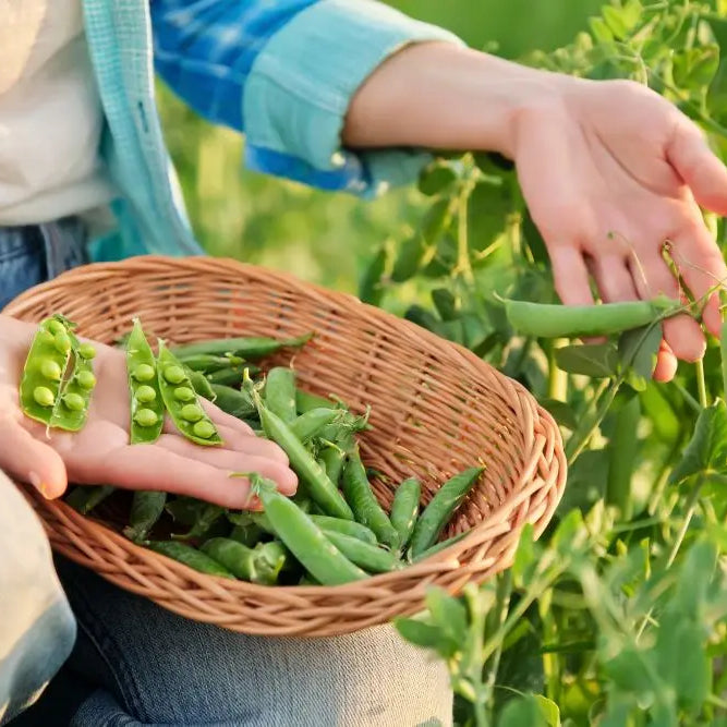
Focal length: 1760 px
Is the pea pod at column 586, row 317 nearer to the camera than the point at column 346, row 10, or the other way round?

The pea pod at column 586, row 317 is closer to the camera.

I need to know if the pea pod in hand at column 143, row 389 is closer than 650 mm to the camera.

no

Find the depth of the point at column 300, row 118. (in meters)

1.014 m.

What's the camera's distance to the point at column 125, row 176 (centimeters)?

98.8 cm or so.

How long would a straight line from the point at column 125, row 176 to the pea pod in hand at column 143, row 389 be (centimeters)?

Close to 21.3 cm.

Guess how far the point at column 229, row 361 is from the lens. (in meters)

That's 0.921 m.

